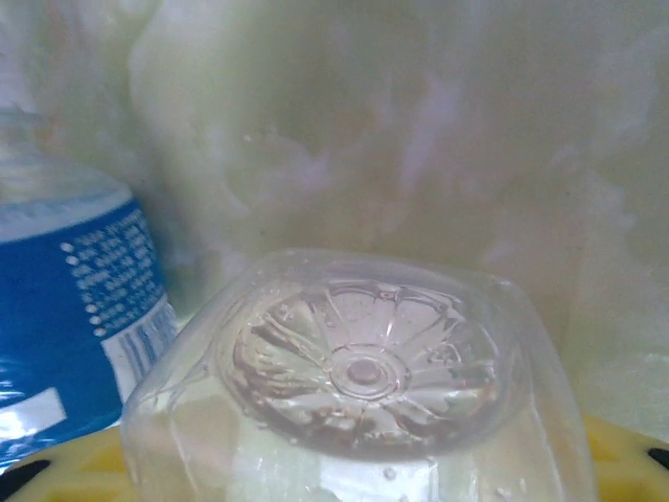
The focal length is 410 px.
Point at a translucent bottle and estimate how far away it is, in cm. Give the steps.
Pixel: (342, 377)
Edge pixels: (148, 375), (564, 375)
Span in pixels = 564 - 148 = 416 px
Actual span ~ 9.1 cm
Distance = focal length * actual span / span in pixels = 410 * 9.1 / 416 = 9.0 cm
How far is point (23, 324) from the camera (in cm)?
7.5
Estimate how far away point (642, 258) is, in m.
0.075
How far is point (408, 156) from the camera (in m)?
0.085
